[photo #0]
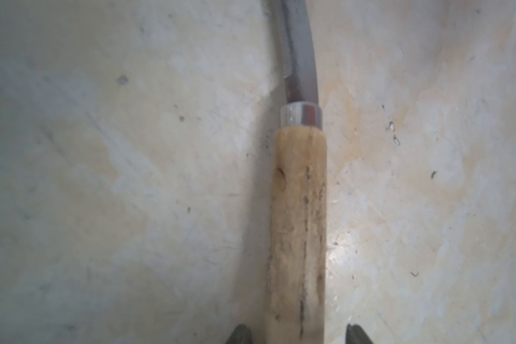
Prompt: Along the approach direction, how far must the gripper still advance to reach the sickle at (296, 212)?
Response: 0.006 m

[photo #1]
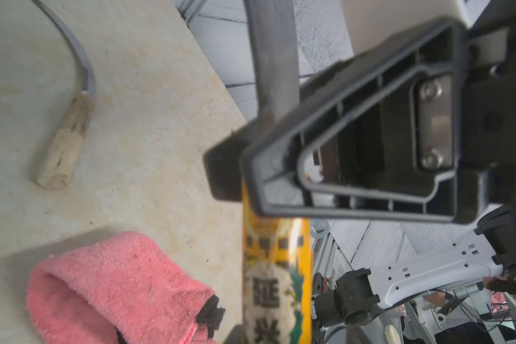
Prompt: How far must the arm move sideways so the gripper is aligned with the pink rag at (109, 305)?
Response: left: 0.145 m

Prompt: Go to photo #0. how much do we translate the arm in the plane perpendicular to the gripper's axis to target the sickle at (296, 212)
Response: right: 0.002 m, up: 0.048 m

